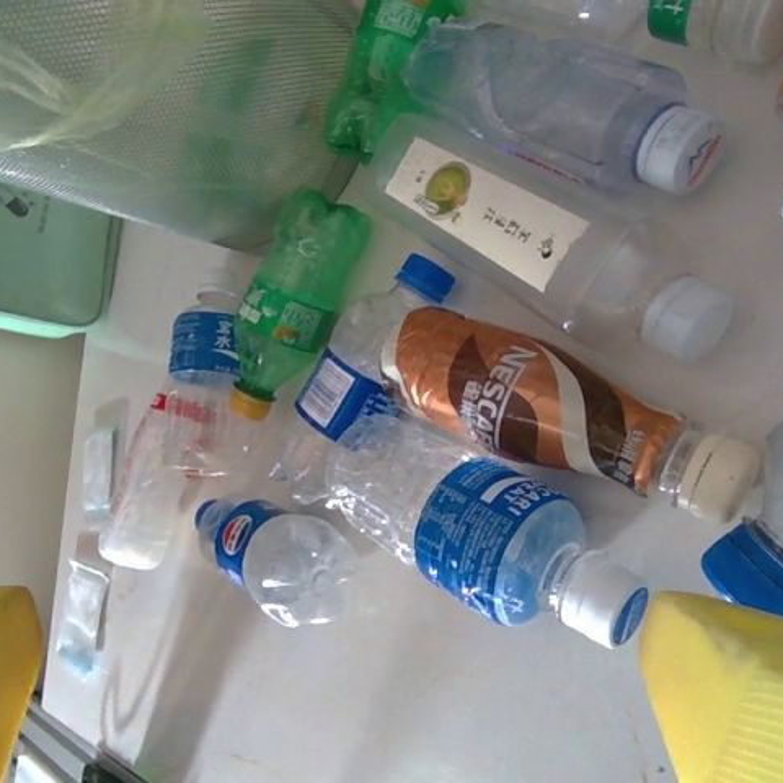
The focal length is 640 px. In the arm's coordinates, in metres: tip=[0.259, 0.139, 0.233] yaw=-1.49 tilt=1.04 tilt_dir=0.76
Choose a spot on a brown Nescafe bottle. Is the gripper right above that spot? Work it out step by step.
Brown Nescafe bottle: pixel (530, 400)
Where the gripper would land: (731, 593)
Error right in the image ≈ -0.062 m
Error up in the image ≈ 0.076 m
Image right, in the arm's axes = (cos(yaw), sin(yaw)) = (cos(-1.49), sin(-1.49)) = (0.081, -0.997)
Image up, in the arm's axes = (-sin(yaw), cos(yaw)) = (0.997, 0.081)
Move = error right * image right + error up * image up = -0.062 * (0.081, -0.997) + 0.076 * (0.997, 0.081) = (0.071, 0.068) m
New position = tip + move = (0.259, 0.139) + (0.071, 0.068) = (0.330, 0.207) m
Distance to move = sqrt(0.071^2 + 0.068^2) = 0.098 m
Lined up (within 0.02 m)? 0.098 >= 0.02, so no
